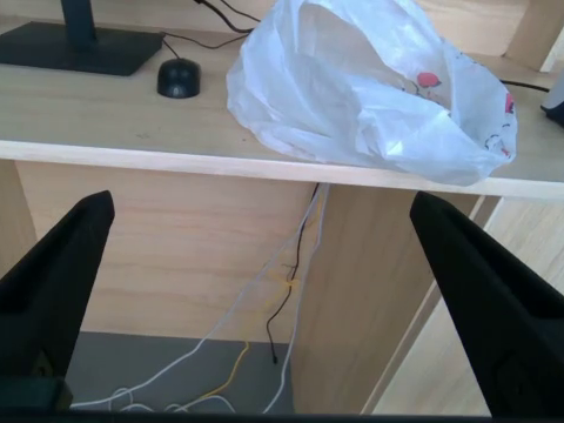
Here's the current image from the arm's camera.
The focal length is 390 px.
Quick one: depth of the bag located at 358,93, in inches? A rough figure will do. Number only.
10

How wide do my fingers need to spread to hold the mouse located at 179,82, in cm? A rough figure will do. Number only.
5

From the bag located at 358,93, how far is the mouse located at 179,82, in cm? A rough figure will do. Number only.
25

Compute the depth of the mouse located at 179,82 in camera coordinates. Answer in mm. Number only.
449

